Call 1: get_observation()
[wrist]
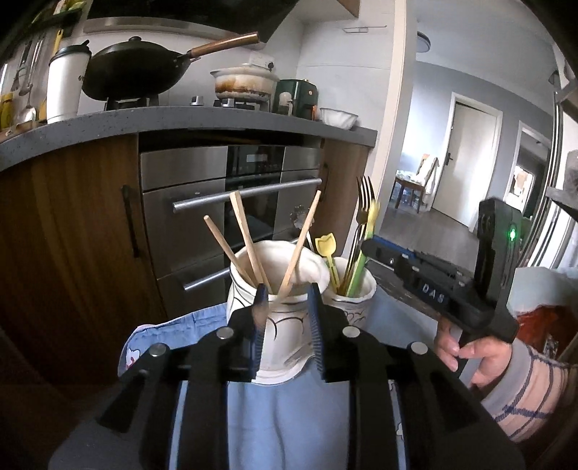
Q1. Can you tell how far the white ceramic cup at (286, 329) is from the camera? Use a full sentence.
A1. In this image, the depth of the white ceramic cup at (286, 329) is roughly 16.6 cm.

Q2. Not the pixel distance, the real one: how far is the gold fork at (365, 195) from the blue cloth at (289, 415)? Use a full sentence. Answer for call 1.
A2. The 3D distance between the gold fork at (365, 195) and the blue cloth at (289, 415) comes to 27.4 cm.

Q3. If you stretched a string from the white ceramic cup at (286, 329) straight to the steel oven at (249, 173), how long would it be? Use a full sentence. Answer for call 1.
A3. The straight-line distance between the white ceramic cup at (286, 329) and the steel oven at (249, 173) is 45.5 cm.

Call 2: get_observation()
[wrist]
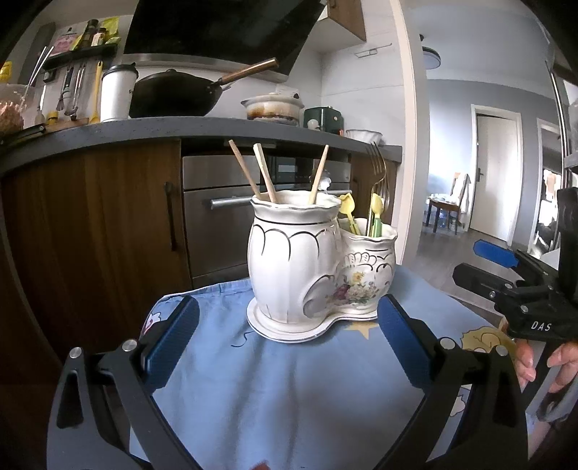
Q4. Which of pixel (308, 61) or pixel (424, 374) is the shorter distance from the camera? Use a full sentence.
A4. Checking pixel (308, 61) against pixel (424, 374), the one with less depth is pixel (424, 374).

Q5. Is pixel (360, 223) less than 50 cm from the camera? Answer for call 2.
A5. yep

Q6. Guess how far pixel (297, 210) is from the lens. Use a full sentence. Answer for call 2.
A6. The camera depth at pixel (297, 210) is 17.1 cm.

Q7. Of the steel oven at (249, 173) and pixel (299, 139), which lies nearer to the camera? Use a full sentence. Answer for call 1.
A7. Of the two, the steel oven at (249, 173) and pixel (299, 139), the one nearest the camera is the steel oven at (249, 173).

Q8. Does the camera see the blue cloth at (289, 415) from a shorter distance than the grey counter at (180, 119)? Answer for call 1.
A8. yep

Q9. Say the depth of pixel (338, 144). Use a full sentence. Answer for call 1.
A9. Looking through the camera, pixel (338, 144) is about 78.5 cm away.

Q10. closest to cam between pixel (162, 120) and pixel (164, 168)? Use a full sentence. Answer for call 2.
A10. Comparing how far pixel (162, 120) and pixel (164, 168) are from the camera, the nearer is pixel (162, 120).

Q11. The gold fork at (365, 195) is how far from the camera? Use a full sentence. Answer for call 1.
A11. The distance from the camera to the gold fork at (365, 195) comes out to 25.6 cm.

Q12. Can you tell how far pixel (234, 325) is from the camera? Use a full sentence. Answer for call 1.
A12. The camera is separated from pixel (234, 325) by 8.8 cm.

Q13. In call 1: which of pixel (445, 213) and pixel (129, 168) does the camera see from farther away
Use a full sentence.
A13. Checking pixel (445, 213) against pixel (129, 168), the farther from the camera turns out to be pixel (445, 213).

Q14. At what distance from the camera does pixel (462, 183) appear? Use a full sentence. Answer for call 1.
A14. The estimated depth of pixel (462, 183) from the camera is 265.5 cm.

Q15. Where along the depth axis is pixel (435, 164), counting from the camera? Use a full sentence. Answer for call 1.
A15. Along the camera's viewing axis, pixel (435, 164) is 241.3 cm out.

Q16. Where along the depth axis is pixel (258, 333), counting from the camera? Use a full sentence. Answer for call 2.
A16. Pixel (258, 333) is at a depth of 21.5 cm.

